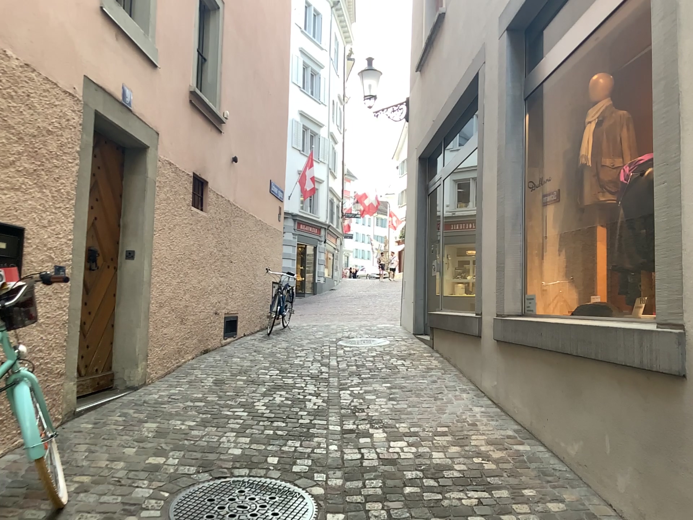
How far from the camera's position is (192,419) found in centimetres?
405

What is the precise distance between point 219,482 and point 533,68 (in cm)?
378

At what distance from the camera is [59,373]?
148 inches

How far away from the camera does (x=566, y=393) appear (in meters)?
3.30

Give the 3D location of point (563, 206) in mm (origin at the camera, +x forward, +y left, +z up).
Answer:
(4605, -1772, 434)

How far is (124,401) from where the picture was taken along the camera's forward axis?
4.47 meters

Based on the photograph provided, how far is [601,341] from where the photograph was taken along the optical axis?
2.85 metres

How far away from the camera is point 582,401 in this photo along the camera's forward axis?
3.09m

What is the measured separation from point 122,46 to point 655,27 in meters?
3.98

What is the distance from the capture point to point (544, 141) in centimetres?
461

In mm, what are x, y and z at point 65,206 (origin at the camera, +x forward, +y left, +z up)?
(3770, 1802, 355)

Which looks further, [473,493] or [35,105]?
[35,105]

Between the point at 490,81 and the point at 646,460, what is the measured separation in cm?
328

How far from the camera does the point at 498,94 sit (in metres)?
4.68

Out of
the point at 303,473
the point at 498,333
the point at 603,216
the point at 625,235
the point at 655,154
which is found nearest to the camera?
the point at 655,154

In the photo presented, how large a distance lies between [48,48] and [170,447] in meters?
2.54

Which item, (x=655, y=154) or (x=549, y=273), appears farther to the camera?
(x=549, y=273)

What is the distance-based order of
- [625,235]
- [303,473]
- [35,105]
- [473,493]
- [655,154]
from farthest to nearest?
[625,235] > [35,105] > [303,473] > [473,493] > [655,154]

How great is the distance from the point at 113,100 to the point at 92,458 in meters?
2.76

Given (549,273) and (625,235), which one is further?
(549,273)

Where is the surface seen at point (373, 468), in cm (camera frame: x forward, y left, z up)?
(327, -19, -118)

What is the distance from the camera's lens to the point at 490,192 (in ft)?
15.5

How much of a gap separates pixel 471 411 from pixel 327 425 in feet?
3.65
